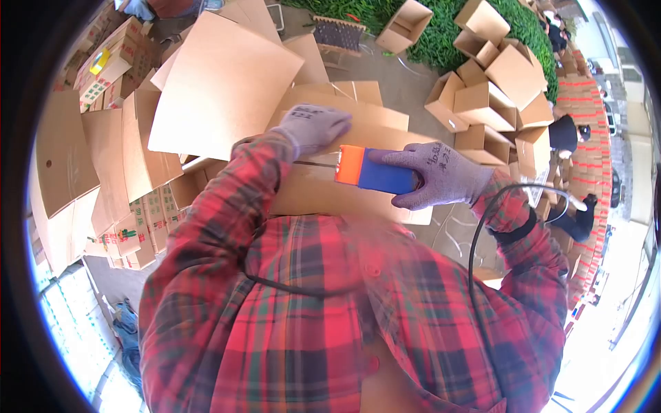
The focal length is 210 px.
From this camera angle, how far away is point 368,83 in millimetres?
716

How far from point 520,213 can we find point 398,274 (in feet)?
0.670

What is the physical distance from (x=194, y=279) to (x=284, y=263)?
0.093 metres

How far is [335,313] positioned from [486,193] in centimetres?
23.9

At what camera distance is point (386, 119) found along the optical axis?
69.9cm

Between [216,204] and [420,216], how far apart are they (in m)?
0.390

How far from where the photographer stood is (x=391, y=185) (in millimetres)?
292

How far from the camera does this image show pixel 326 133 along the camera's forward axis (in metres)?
0.315

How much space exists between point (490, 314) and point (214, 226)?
0.325m

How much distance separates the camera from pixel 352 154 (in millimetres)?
300

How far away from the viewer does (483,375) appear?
115 mm

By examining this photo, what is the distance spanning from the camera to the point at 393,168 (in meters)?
0.287

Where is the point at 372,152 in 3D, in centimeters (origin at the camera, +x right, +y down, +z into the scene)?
(3.2, -8.1, 28.8)

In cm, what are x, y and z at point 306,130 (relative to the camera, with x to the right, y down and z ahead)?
(-6.3, -11.7, 29.0)

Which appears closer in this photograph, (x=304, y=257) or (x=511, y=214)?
(x=304, y=257)

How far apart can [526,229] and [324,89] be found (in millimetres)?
728

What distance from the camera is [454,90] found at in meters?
1.161

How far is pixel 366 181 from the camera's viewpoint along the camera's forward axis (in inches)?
11.83

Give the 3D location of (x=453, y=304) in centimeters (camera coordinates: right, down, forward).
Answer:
(10.4, 9.4, 17.7)
